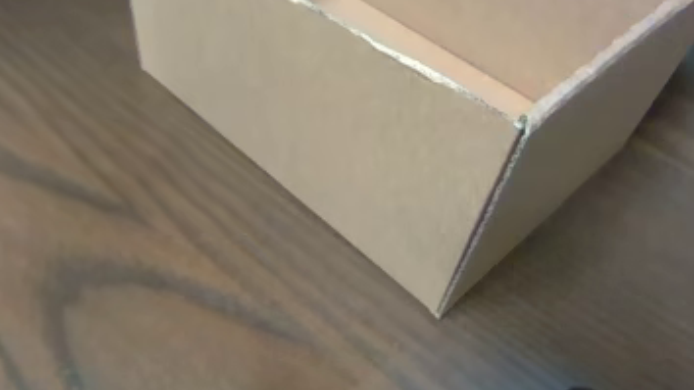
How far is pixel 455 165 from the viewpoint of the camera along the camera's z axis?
0.194 metres

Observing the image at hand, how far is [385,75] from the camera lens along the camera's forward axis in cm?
19.3

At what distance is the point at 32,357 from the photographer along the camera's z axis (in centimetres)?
21.1

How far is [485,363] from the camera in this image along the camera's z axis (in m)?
0.236

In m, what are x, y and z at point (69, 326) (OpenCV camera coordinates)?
(-0.102, 0.049, 0.221)

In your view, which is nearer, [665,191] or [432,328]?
[432,328]

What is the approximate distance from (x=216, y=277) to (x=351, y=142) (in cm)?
7.5

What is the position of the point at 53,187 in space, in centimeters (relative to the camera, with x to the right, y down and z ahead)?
(-12.7, -0.4, 26.1)

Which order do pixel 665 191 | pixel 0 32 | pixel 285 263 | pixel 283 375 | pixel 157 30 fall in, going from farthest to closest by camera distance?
pixel 0 32
pixel 665 191
pixel 157 30
pixel 285 263
pixel 283 375

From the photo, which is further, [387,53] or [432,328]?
[432,328]

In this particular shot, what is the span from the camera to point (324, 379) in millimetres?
223

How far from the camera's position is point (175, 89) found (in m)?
0.300

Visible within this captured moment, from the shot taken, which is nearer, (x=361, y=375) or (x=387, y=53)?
(x=387, y=53)

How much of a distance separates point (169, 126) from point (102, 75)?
2.05 inches

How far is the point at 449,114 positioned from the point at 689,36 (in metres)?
0.116

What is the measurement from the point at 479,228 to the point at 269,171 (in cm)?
10.5

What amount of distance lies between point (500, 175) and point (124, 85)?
0.658 feet

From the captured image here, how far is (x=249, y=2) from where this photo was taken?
0.721 feet

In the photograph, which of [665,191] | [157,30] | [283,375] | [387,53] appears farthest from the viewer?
[665,191]

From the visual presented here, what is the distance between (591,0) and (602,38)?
0.016m

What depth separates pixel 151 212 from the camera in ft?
0.849

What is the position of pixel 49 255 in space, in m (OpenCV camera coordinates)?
(-0.119, 0.024, 0.239)

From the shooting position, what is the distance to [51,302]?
22.6cm
